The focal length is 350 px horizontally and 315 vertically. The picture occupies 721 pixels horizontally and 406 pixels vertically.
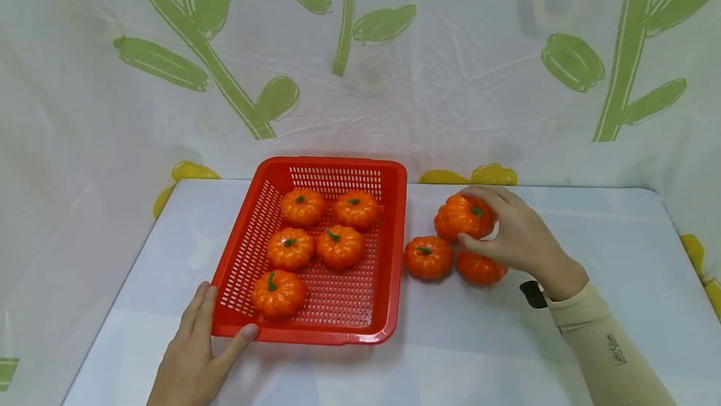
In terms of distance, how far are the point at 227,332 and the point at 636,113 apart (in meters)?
0.729

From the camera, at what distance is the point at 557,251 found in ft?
1.339

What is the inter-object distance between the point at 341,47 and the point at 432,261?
1.260 feet

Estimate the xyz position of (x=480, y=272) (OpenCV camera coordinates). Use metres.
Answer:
(0.197, 0.126, 0.560)

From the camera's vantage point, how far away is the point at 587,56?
19.42 inches

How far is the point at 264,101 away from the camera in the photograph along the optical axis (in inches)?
24.20

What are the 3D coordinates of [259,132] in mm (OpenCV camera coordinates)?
(-180, -141, 671)

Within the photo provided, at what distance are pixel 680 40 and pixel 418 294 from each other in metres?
0.559

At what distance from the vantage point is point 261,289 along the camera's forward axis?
558mm

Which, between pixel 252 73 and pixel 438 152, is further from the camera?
pixel 438 152

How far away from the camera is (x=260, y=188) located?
631mm

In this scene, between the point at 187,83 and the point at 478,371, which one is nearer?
the point at 478,371

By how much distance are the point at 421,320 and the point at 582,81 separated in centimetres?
48.6

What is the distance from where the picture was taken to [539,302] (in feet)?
1.480

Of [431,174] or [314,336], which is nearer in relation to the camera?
[314,336]

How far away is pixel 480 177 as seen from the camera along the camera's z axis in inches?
27.41

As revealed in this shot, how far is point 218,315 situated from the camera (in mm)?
494

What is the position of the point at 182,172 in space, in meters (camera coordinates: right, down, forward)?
(-0.359, -0.068, 0.770)

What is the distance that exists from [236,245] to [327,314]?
0.189 m

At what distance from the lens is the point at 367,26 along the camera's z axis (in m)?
0.497

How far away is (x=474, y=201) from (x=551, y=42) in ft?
0.891
